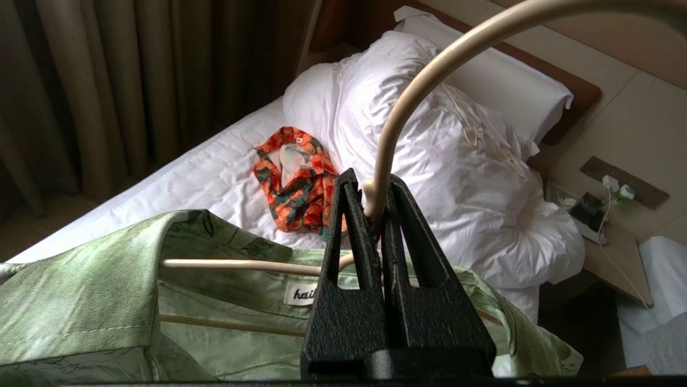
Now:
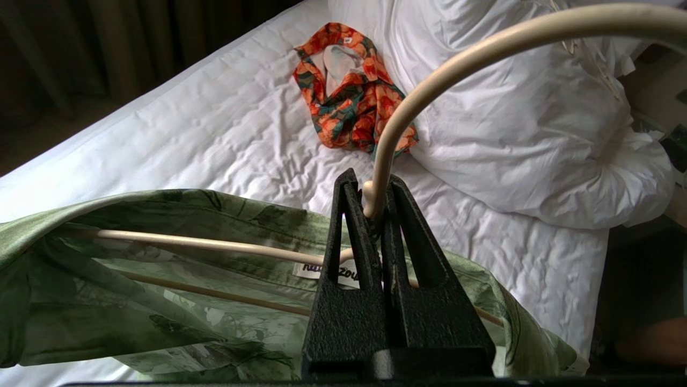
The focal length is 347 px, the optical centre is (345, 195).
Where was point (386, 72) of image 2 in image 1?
[331, 165]
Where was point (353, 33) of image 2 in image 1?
[303, 134]
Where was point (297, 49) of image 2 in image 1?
[257, 149]
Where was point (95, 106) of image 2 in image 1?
[66, 202]
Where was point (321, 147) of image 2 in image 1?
[277, 232]
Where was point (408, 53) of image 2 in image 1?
[348, 150]
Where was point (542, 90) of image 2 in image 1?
[456, 175]
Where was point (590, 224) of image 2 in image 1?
[516, 284]
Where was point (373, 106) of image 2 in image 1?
[321, 195]
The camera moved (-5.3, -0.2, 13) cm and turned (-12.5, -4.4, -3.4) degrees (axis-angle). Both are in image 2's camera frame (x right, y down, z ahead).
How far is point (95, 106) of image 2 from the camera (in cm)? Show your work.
Match in image 1: (66, 202)
Lens distortion: small
Without the rotation = (66, 202) rotated by (12.5, 4.4, 3.4) degrees = (104, 112)
Disparity in x = 104 - 95 = 9 px, too small to triangulate
Estimated depth ~ 139.9 cm
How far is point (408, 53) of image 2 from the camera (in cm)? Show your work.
Match in image 1: (348, 150)
Lens distortion: small
Without the rotation = (348, 150) rotated by (12.5, 4.4, 3.4) degrees = (381, 70)
Disparity in x = 381 - 408 = -27 px
Pixels from centre = 381 - 345 = 36 px
Depth = (focal length * move right - pixels from centre * move ahead) / disparity = (347 * (-5.3) - 36 * 13) / (-27) = (-1839.1 - 468) / (-27) = -2307.1 / (-27) = 85.4 cm
